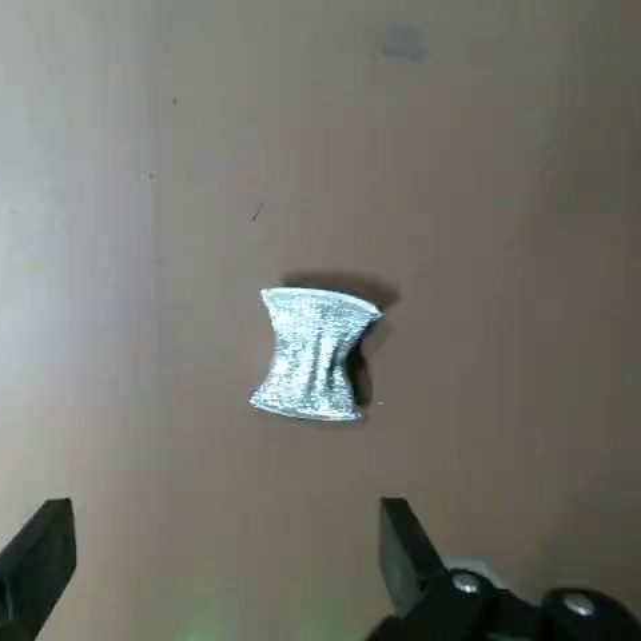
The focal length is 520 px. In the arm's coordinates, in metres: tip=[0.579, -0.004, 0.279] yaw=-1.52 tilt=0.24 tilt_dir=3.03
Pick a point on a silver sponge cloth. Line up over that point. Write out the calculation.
Silver sponge cloth: at (318, 323)
Going straight down, the gripper lands at: (262, 272)
Offset right in the picture ≈ 0.043 m
Offset up in the picture ≈ -0.034 m
Picture right, in the arm's axes = (cos(yaw), sin(yaw)) = (cos(-1.52), sin(-1.52)) = (0.051, -0.999)
Picture up, in the arm's axes = (-sin(yaw), cos(yaw)) = (0.999, 0.051)
Move = offset right × picture right + offset up × picture up = 0.043 × (0.051, -0.999) + (-0.034) × (0.999, 0.051) = (-0.032, -0.045) m
Target = tip + move = (0.579, -0.004) + (-0.032, -0.045) = (0.547, -0.049) m
Distance to move = √((-0.032)² + (-0.045)²) = 0.055 m
Already lined up (within 0.02 m)? 0.055 ≥ 0.02, so no
